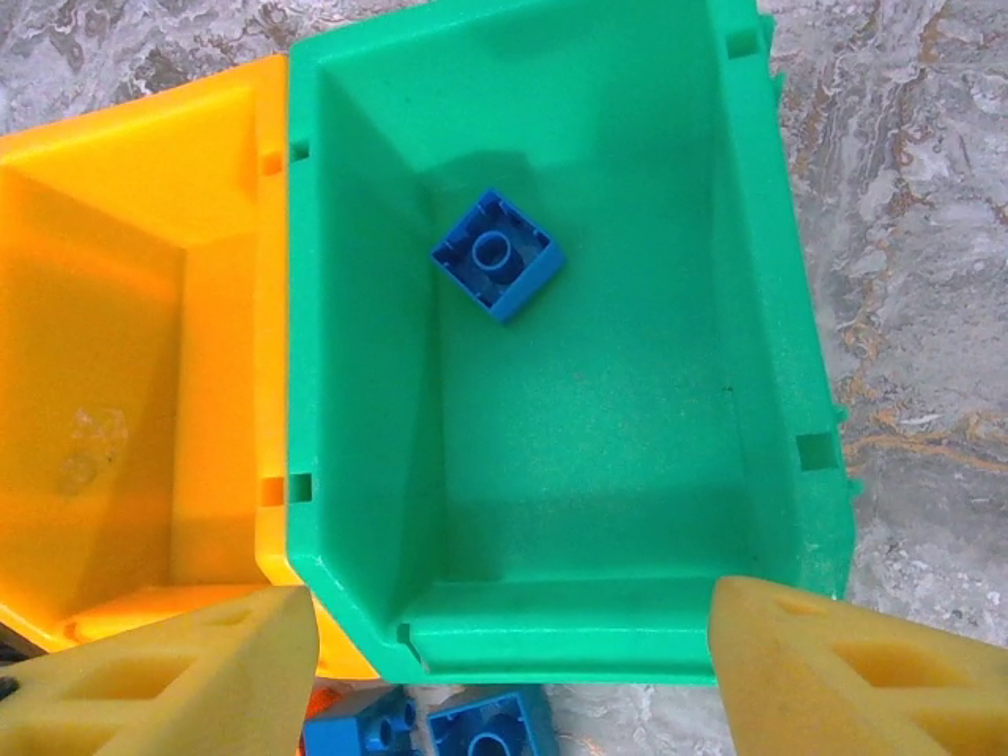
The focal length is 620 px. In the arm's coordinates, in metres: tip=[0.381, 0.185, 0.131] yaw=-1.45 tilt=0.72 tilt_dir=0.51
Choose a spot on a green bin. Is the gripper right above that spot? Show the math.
Green bin: at (756, 237)
Spot straight below the gripper: (621, 560)
Gap right in the picture ≈ 0.043 m
Gap up in the picture ≈ 0.069 m
Picture right, in the arm's axes = (cos(yaw), sin(yaw)) = (cos(-1.45), sin(-1.45)) = (0.121, -0.993)
Picture up, in the arm's axes = (-sin(yaw), cos(yaw)) = (0.993, 0.121)
Move = gap right × picture right + gap up × picture up = 0.043 × (0.121, -0.993) + 0.069 × (0.993, 0.121) = (0.074, -0.034) m
New position = tip + move = (0.381, 0.185) + (0.074, -0.034) = (0.455, 0.151) m
Length of the move = √(0.074² + (-0.034)²) = 0.081 m
Lined up (within 0.02 m)? 0.081 ≥ 0.02, so no
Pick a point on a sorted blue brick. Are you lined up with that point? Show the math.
Sorted blue brick: at (498, 252)
Spot straight below the gripper: (621, 560)
Gap right in the picture ≈ -0.033 m
Gap up in the picture ≈ 0.102 m
Picture right, in the arm's axes = (cos(yaw), sin(yaw)) = (cos(-1.45), sin(-1.45)) = (0.121, -0.993)
Picture up, in the arm's axes = (-sin(yaw), cos(yaw)) = (0.993, 0.121)
Move = gap right × picture right + gap up × picture up = -0.033 × (0.121, -0.993) + 0.102 × (0.993, 0.121) = (0.097, 0.045) m
New position = tip + move = (0.381, 0.185) + (0.097, 0.045) = (0.478, 0.230) m
Length of the move = √(0.097² + 0.045²) = 0.107 m
Lined up (within 0.02 m)? 0.107 ≥ 0.02, so no
